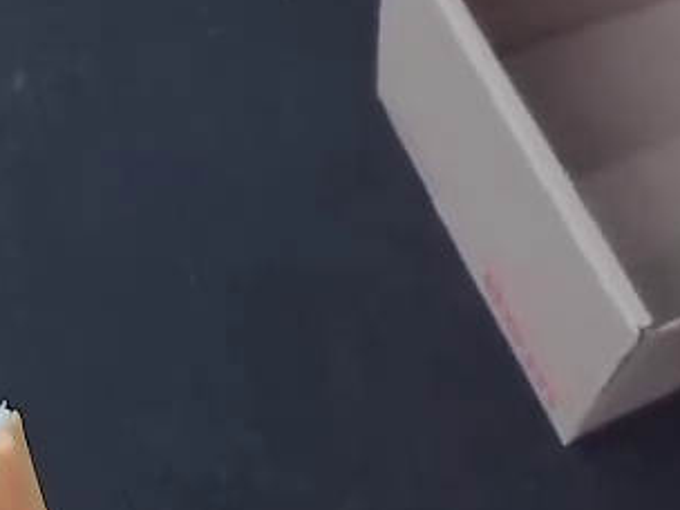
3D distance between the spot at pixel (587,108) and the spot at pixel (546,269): 10.3 centimetres
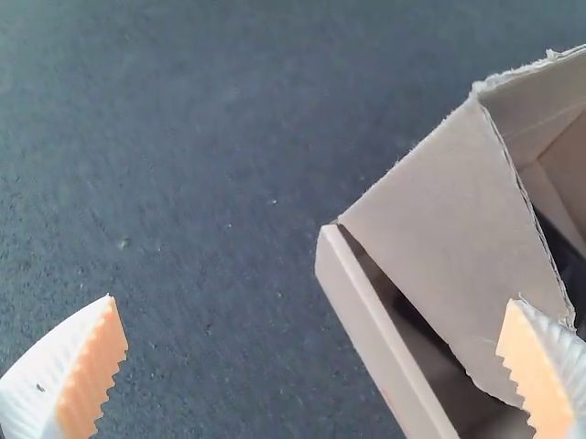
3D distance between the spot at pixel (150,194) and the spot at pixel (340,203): 11.3 centimetres
